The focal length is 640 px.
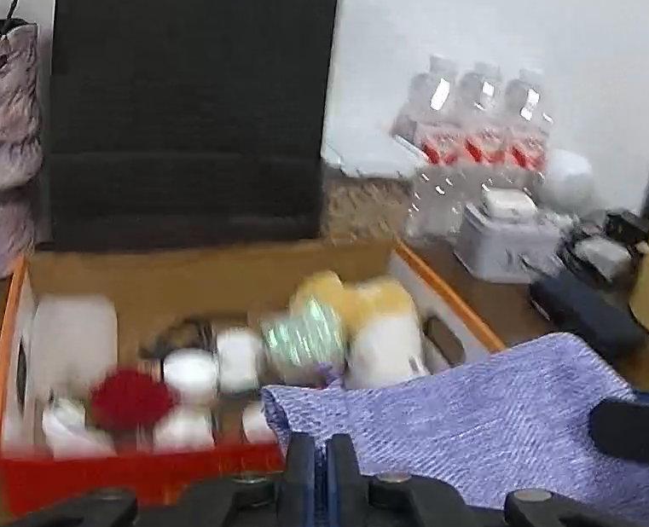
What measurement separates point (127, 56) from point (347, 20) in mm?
257

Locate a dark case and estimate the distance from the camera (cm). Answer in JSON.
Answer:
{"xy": [583, 308], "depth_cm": 60.1}

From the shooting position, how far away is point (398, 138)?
0.709 m

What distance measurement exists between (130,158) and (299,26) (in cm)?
19.1

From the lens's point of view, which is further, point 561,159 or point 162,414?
point 561,159

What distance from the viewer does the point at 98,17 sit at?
49.3 cm

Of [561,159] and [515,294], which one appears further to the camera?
[561,159]

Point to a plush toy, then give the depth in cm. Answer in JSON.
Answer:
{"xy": [368, 326], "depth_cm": 48.4}

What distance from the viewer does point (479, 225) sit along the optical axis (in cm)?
69.2

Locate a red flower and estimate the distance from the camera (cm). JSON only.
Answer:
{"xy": [131, 398], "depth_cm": 39.6}

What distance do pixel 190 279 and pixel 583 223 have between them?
0.548 meters

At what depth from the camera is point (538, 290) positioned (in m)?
0.642

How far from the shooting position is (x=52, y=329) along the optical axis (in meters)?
0.438

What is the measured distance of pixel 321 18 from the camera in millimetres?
537

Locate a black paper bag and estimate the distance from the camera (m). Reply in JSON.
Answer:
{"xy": [189, 95], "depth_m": 0.545}

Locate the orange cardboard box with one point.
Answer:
(20,318)

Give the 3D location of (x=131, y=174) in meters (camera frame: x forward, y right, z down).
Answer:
(0.560, -0.176, -0.082)

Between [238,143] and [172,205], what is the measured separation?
84 mm

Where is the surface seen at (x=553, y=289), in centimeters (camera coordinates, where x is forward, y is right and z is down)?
(63.1, 23.8, 2.6)

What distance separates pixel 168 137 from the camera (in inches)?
21.87

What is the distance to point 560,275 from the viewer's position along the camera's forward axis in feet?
2.328

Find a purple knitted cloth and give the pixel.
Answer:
(463,428)

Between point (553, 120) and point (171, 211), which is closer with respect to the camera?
point (171, 211)
